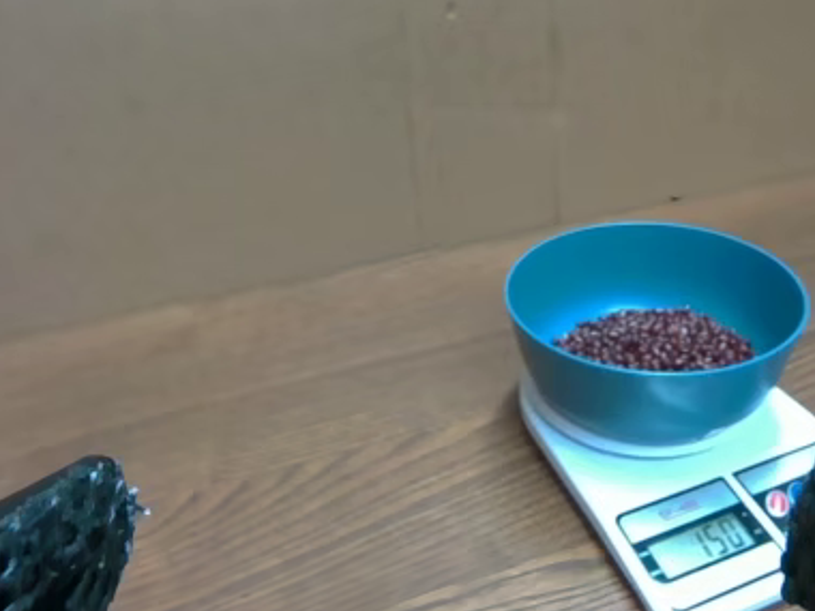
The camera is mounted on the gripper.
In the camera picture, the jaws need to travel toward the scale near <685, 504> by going down.
